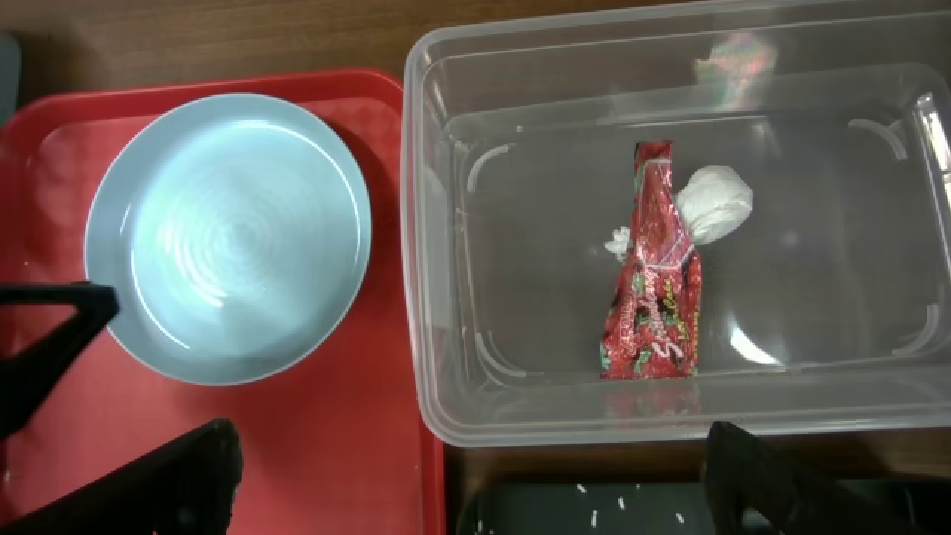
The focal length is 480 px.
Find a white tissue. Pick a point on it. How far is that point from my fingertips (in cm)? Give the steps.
Where the fingertips would meet: at (470, 443), depth ≈ 9.5 cm
White tissue: at (715, 199), depth ≈ 26.7 cm
Forward = object depth - fingertip depth = 26.7 - 9.5 = 17.2 cm
Right of the fingertips ≈ 13.6 cm
Down from the fingertips ≈ -7.2 cm
Total distance = √(forward² + right² + down²) = √(17.2² + 13.6² + (-7.2)²) = 23.1 cm
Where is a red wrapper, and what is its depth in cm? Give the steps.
Pixel: (651, 332)
Opposite edges: (648, 377), (657, 141)
Size in pixels = √((657 - 648)² + (377 - 141)²) = 236 px
Physical size ≈ 13.2 cm
Depth = focal length · physical size / size in pixels = 480 · 13.2 / 236 = 26.8 cm
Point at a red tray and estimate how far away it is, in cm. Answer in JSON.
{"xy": [338, 443], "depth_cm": 29.4}
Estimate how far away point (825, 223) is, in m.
0.295
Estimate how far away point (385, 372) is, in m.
0.299
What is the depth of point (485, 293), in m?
0.303
